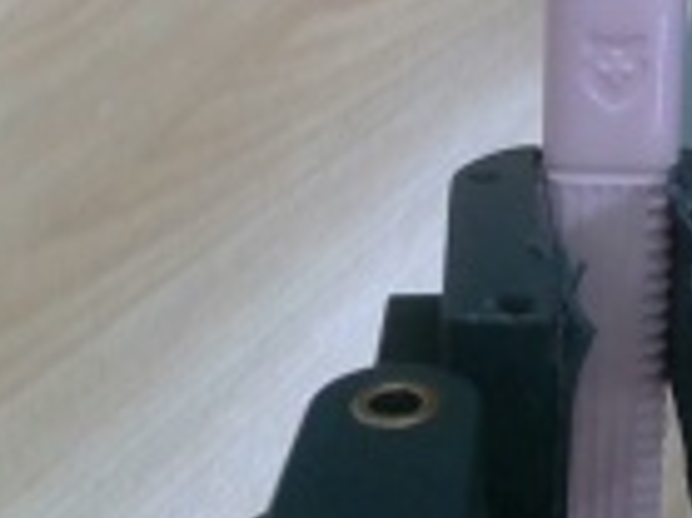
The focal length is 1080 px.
Query: does the camera sit more than 47 centimeters from the surface at column 27, row 410
Result: no
Query: The surface at column 27, row 141 — depth?
Result: around 28.4 centimeters
Query: Work out which of the pink toothbrush seen at column 614, row 37 and the surface at column 82, row 226 is closer to the camera.
Result: the pink toothbrush seen at column 614, row 37
Query: Find the depth of the surface at column 82, row 67.
Result: around 29.4 centimeters
Query: What's the camera depth reading for the surface at column 191, row 475?
Result: around 24.5 centimeters
Query: As seen in the photo, which lies farther from the camera: the surface at column 664, row 136 or the surface at column 385, row 37?
Result: the surface at column 385, row 37
Query: What is the Euclidean distance between the surface at column 191, row 475 and the pink toothbrush seen at column 614, row 37?
Result: around 18.0 centimeters
Query: Please compute the straight-line distance between the surface at column 82, row 226 and the surface at column 27, row 410.
Result: around 4.6 centimeters
